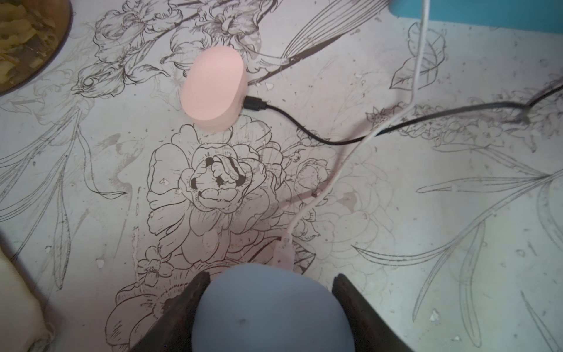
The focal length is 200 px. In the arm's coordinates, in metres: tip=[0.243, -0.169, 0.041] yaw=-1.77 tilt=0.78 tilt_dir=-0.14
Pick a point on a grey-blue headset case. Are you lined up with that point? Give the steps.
Grey-blue headset case: pixel (271, 314)
Spot straight below the gripper: (272, 284)
Error right in the picture: about 0.002 m
Error up in the picture: about -0.004 m
Picture right, in the arm's axes = (cos(yaw), sin(yaw)) = (cos(-1.77), sin(-1.77)) = (-0.198, -0.980)
Picture up, in the arm's axes = (-sin(yaw), cos(yaw)) = (0.980, -0.198)
Move = error right * picture right + error up * picture up = 0.002 * (-0.198, -0.980) + (-0.004) * (0.980, -0.198) = (-0.004, -0.001) m
New position = tip + move = (0.243, -0.169) + (-0.004, -0.001) = (0.239, -0.170) m
Length of the move = sqrt((-0.004)^2 + (-0.001)^2) = 0.004 m
Lined up (within 0.02 m)? 0.004 < 0.02, so yes
